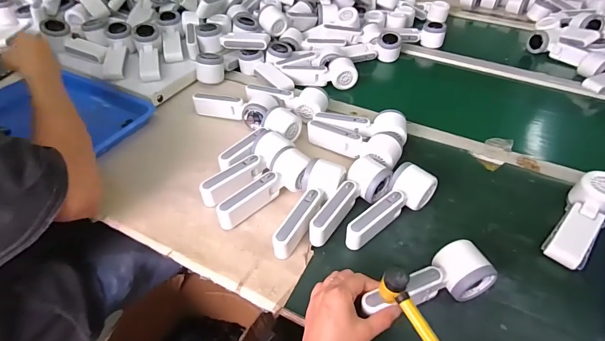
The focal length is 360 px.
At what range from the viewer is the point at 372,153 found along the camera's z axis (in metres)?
0.582

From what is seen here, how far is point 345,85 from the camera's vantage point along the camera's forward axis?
787 mm

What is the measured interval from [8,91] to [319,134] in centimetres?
65.8

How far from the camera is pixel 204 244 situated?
1.624 ft

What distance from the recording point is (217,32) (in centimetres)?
82.5

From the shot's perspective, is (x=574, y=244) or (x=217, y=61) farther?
(x=217, y=61)

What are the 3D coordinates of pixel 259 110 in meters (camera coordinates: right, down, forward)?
(-0.079, -0.111, 0.652)

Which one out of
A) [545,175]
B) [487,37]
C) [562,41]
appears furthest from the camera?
[487,37]

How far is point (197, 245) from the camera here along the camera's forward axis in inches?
19.41

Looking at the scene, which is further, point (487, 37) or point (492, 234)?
point (487, 37)

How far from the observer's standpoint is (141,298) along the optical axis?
716 millimetres

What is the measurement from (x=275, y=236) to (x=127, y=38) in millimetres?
625

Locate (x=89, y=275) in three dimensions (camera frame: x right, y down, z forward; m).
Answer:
(-0.378, 0.187, 0.632)

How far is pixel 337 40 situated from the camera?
2.923 ft

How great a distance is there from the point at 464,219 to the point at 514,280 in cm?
10.4

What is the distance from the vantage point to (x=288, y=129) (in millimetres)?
627

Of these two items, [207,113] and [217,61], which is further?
[217,61]

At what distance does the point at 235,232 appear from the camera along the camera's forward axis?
0.510 m

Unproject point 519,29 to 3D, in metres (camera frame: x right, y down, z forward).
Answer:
(0.722, -0.469, 1.181)

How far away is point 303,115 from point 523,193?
1.304 feet

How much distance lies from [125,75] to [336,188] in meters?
0.516

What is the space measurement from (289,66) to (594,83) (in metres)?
0.682

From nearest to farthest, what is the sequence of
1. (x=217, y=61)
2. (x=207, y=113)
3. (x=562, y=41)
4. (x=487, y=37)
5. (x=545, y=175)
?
(x=545, y=175), (x=207, y=113), (x=217, y=61), (x=562, y=41), (x=487, y=37)
